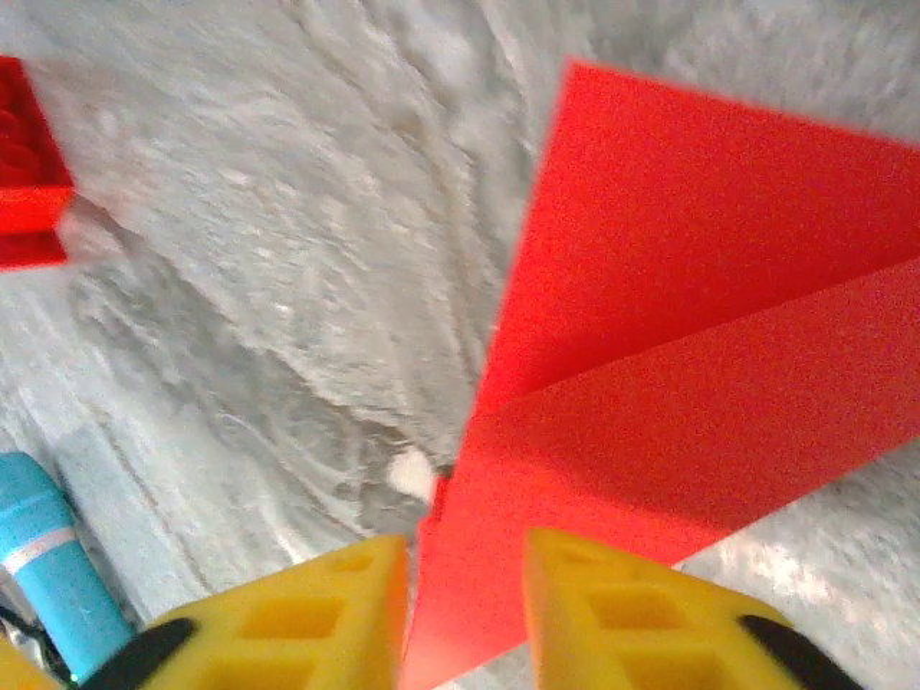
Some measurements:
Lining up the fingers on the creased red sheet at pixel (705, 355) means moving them 39mm to the right and 31mm up.
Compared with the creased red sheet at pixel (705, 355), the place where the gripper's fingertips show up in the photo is lower.
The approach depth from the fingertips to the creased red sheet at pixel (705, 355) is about 13mm.
